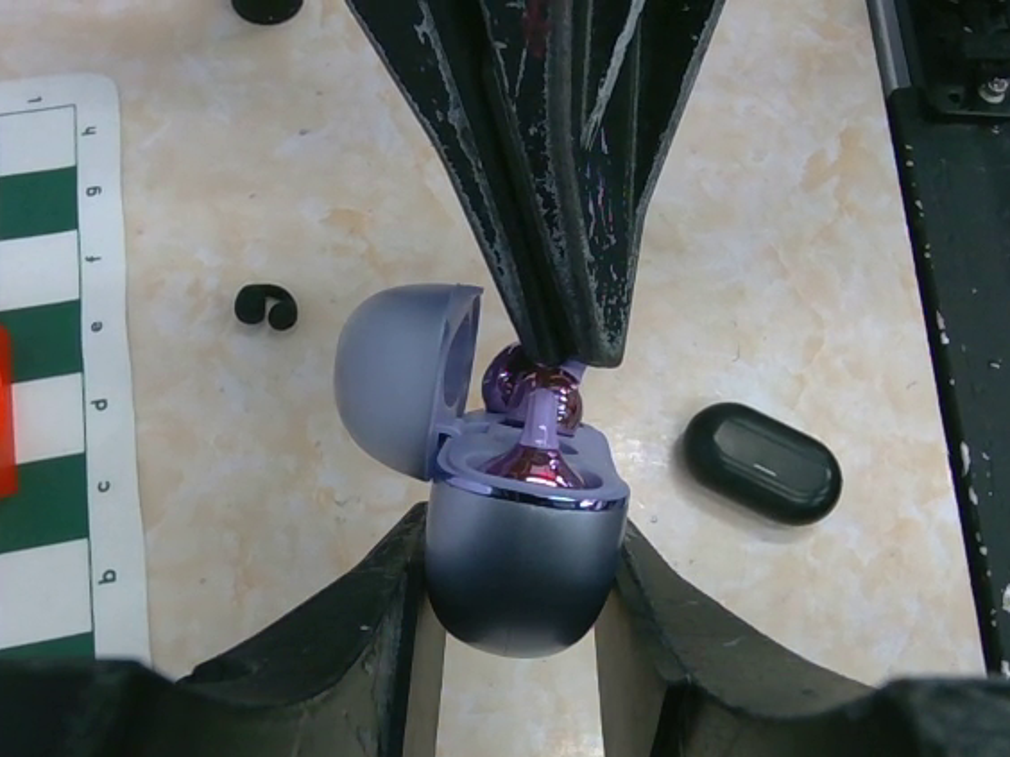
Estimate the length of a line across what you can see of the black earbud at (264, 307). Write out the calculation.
Real size ~ 2.6 cm
Opposite edges: (235, 307), (296, 307)
Apparent size = 296 - 235 = 61 px
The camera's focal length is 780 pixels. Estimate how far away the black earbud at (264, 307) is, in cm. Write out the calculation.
Distance = focal length * real size / apparent size = 780 * 2.6 / 61 = 33.2 cm
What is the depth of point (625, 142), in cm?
12.2
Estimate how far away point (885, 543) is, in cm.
32.7
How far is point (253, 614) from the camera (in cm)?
30.3
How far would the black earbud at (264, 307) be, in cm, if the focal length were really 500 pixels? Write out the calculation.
Distance = focal length * real size / apparent size = 500 * 2.6 / 61 = 21.3 cm
